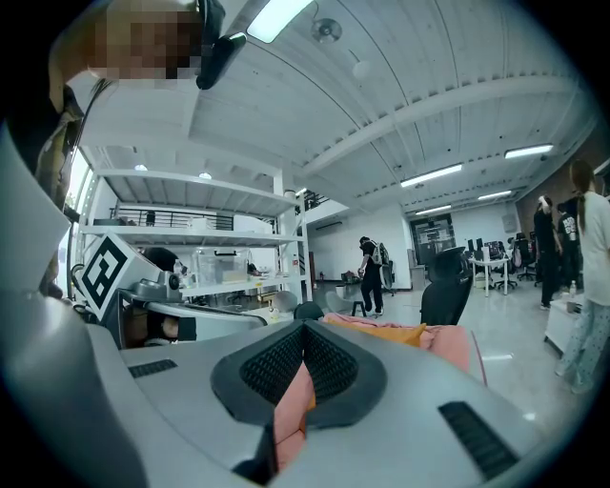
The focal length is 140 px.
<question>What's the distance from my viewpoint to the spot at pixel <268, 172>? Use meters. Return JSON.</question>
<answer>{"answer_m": 2.07}</answer>
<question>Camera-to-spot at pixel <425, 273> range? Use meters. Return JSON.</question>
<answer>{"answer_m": 3.87}</answer>
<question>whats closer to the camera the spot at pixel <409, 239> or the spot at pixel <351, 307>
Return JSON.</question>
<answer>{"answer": "spot at pixel <351, 307>"}</answer>
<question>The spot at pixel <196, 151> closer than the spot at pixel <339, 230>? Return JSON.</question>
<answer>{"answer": true}</answer>
